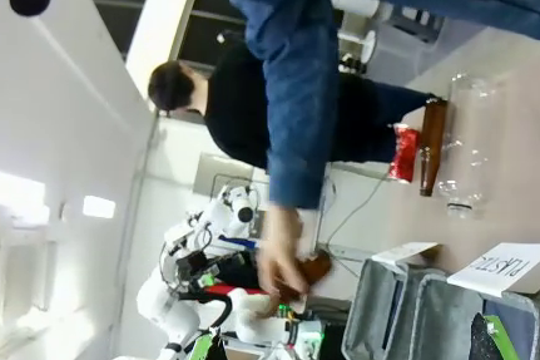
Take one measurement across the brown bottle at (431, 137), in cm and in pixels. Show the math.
Real size ≈ 19.7 cm
Endpoints: (424, 196), (436, 99)
Apparent size = √((436 - 424)² + (196 - 99)²) = 98 px
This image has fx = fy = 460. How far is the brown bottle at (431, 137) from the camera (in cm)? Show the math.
Distance from the camera = focal length · real size / apparent size = 460 · 19.7 / 98 = 92.5 cm
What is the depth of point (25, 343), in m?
2.595
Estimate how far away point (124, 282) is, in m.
5.131
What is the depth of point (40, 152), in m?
2.555
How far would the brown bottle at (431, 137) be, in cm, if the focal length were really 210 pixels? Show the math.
Distance from the camera = focal length · real size / apparent size = 210 · 19.7 / 98 = 42.2 cm
